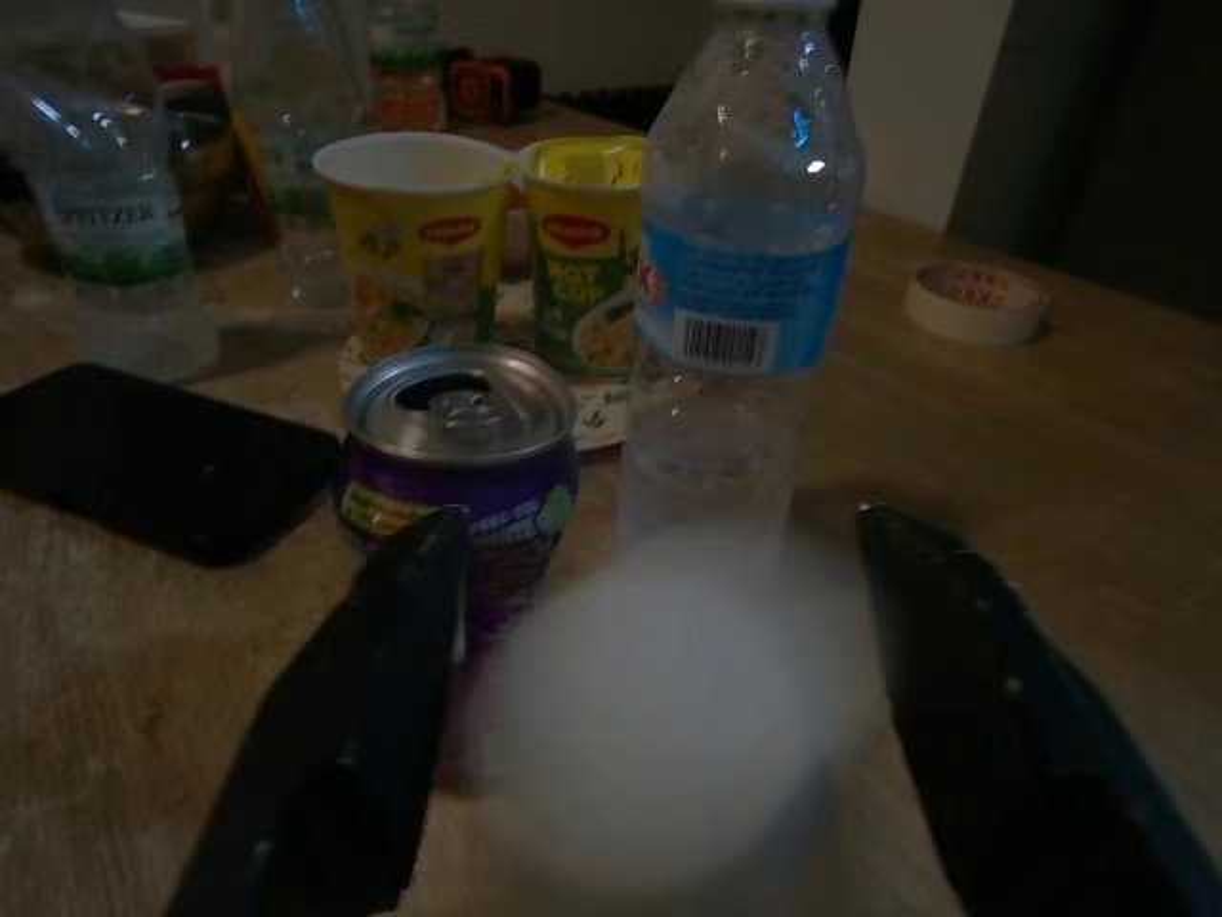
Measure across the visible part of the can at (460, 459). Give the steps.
True size ≈ 6.2 cm
Edges: (373, 368), (552, 556)
Size in the image = √((552 − 373)² + (556 − 368)²) = 260 px
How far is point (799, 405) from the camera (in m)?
0.239
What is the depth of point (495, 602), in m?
0.169
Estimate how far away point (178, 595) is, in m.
0.257
